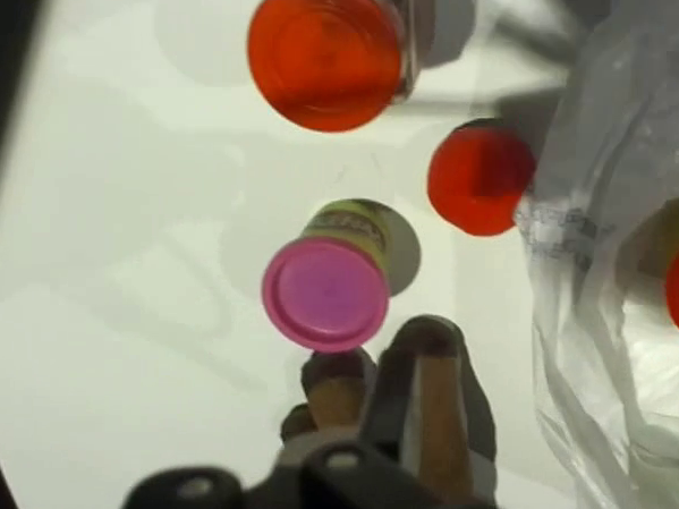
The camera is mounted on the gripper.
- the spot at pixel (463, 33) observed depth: 13.1 inches
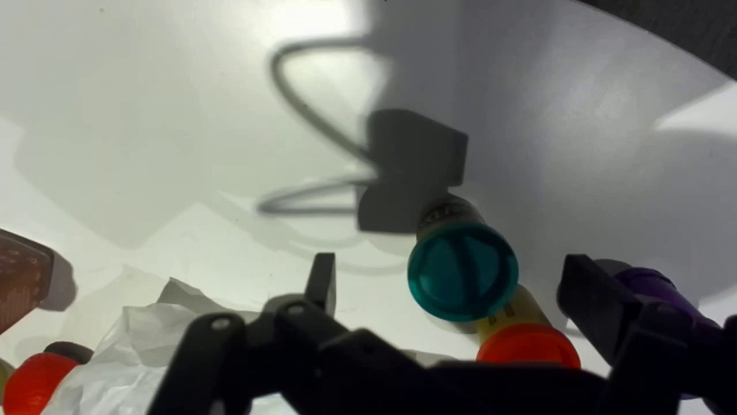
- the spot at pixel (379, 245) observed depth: 10.1 inches
